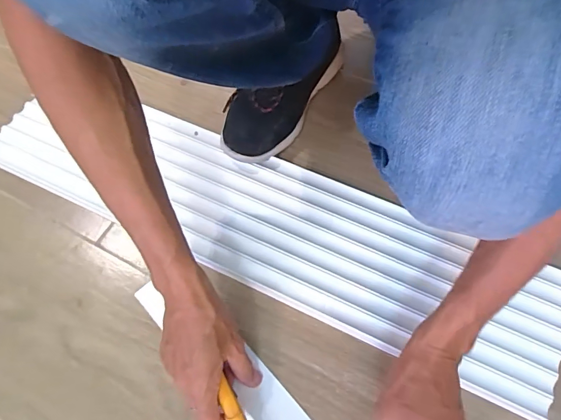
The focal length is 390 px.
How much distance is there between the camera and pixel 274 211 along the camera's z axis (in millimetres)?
513

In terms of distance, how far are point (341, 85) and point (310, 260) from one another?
0.931ft

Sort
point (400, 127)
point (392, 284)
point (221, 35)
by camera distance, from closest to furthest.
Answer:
point (400, 127) < point (221, 35) < point (392, 284)

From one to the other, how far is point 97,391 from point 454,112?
453 mm

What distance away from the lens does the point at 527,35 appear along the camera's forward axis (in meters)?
0.148

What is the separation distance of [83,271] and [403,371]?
0.399 m

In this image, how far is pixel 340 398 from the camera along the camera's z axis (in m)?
0.406

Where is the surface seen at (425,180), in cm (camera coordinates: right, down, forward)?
(6.6, -1.3, 17.3)

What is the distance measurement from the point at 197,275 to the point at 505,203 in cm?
27.0

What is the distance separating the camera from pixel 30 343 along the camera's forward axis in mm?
456

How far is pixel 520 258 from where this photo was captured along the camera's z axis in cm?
29.2

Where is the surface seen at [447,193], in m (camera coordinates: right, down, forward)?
(0.076, -0.008, 0.173)

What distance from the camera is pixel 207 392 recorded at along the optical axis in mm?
352

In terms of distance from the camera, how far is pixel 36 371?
0.441 meters

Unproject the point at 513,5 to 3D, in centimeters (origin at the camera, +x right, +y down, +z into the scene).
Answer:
(9.6, -8.4, 15.9)

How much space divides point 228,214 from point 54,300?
23.3cm

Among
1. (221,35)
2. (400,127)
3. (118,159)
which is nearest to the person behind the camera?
(400,127)

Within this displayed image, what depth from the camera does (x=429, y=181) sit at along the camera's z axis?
6.79 inches

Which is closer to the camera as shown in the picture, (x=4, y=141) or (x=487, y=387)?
(x=487, y=387)

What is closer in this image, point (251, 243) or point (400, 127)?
point (400, 127)

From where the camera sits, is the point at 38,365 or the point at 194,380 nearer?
the point at 194,380

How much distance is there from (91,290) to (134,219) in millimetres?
199

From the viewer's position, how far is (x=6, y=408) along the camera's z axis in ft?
1.391
